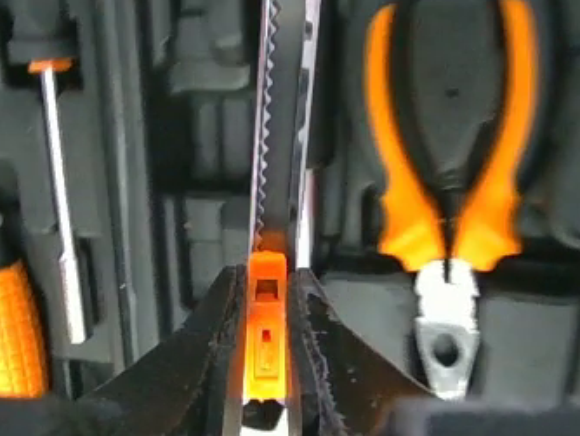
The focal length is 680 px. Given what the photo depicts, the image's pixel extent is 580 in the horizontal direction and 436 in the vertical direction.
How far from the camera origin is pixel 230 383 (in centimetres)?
10.4

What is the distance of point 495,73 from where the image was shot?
18.4 cm

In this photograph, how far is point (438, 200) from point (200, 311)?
0.11m

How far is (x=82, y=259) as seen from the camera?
24.2 centimetres

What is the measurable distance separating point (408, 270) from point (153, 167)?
3.36 inches

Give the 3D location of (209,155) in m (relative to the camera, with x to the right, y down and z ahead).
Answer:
(-0.026, -0.020, 0.220)

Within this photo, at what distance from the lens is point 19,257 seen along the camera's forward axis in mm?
257

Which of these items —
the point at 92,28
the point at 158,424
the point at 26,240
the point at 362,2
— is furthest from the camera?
the point at 26,240

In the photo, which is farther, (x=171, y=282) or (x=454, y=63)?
(x=171, y=282)

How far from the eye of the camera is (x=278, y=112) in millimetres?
128

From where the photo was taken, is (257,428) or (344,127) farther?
(257,428)

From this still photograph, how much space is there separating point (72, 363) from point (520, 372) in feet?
0.56

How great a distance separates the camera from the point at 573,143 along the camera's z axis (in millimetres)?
175

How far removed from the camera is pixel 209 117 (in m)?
0.21

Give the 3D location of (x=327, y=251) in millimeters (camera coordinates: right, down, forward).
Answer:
(12, 11, 221)

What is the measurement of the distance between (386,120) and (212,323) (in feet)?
0.34

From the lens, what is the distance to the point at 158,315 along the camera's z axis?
227 mm

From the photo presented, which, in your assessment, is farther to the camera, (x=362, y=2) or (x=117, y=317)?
(x=117, y=317)

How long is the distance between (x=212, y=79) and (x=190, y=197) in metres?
0.04

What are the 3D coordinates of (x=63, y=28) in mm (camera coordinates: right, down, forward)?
(-72, -60, 211)

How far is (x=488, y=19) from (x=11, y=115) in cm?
15.7

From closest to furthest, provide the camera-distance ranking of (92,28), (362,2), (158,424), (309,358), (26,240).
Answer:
(158,424) → (309,358) → (362,2) → (92,28) → (26,240)

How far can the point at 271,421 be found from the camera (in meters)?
0.23
